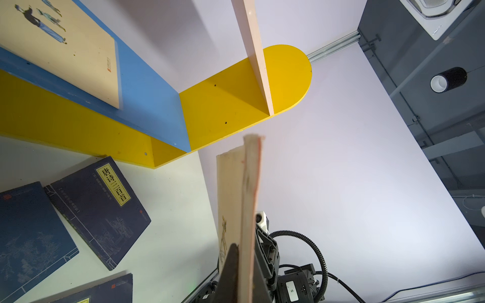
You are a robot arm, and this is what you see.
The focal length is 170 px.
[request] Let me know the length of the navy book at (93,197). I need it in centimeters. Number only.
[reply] 18.6
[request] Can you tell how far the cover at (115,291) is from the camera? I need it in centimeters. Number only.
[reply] 31.8
